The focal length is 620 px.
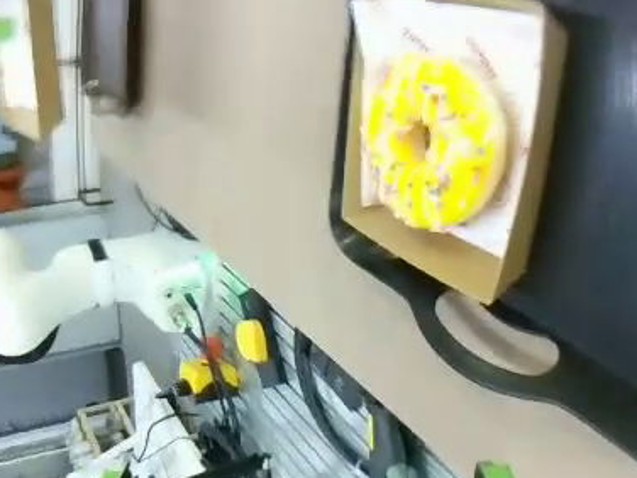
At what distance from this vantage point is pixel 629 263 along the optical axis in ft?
0.841

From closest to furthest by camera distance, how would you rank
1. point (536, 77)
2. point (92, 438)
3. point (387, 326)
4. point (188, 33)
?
point (536, 77) < point (387, 326) < point (188, 33) < point (92, 438)

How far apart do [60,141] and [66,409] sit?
2031 mm

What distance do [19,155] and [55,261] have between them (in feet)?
10.878

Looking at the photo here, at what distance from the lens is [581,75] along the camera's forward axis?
0.264 meters

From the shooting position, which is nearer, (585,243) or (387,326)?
(585,243)

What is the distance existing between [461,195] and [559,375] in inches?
3.94

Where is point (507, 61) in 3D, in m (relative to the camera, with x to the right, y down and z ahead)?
(0.085, -0.081, 0.262)

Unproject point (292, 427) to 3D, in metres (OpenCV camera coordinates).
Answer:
(-0.037, 0.273, 0.861)

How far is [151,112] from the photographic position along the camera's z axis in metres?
0.752

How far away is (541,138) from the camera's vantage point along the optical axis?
272 millimetres

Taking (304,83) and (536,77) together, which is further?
(304,83)

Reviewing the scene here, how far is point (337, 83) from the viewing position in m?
0.429

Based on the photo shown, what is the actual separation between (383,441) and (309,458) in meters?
0.247

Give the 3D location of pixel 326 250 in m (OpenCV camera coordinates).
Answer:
(0.006, 0.008, 0.473)

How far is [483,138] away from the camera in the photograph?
28.1cm

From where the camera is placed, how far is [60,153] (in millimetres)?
3951

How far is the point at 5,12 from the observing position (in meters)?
0.494

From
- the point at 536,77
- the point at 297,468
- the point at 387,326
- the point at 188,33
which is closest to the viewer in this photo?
the point at 536,77

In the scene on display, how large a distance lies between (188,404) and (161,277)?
10.30 inches

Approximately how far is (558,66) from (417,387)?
9.06 inches

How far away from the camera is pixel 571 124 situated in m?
0.273

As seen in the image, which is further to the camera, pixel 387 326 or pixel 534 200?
pixel 387 326
